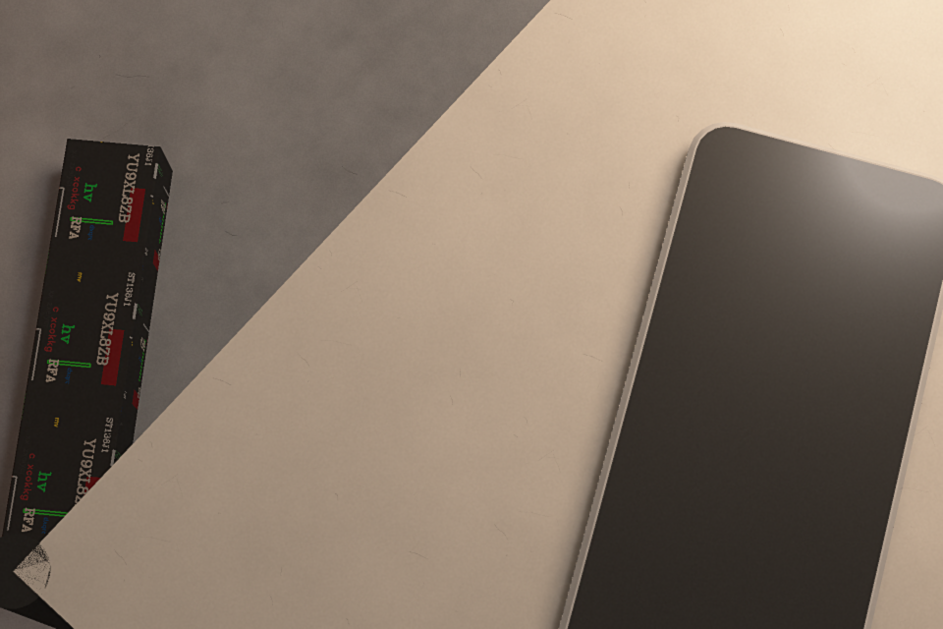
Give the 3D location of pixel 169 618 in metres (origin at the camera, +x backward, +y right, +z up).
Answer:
(-0.450, -0.077, -0.078)

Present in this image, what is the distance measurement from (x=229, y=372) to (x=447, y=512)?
69 millimetres

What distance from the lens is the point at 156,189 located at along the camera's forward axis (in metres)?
0.83

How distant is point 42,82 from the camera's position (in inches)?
34.43

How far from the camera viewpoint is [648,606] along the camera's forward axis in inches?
17.40

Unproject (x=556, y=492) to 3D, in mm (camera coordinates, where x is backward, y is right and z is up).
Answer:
(-458, 22, -46)

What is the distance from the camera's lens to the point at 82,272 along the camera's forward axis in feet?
2.66

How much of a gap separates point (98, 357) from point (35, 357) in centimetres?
2.9

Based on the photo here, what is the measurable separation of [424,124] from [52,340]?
20.9cm

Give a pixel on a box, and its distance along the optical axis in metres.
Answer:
(89, 329), 0.805 metres

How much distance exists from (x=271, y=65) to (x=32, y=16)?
12.4 cm

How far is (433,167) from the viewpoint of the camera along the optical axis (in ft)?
1.58

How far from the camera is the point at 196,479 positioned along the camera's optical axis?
0.46 m

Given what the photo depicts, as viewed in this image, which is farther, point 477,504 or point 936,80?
point 936,80

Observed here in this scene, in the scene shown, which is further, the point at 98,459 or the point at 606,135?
the point at 98,459

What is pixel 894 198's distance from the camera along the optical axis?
47.0cm

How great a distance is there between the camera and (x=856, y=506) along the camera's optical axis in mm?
448

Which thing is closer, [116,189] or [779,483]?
[779,483]
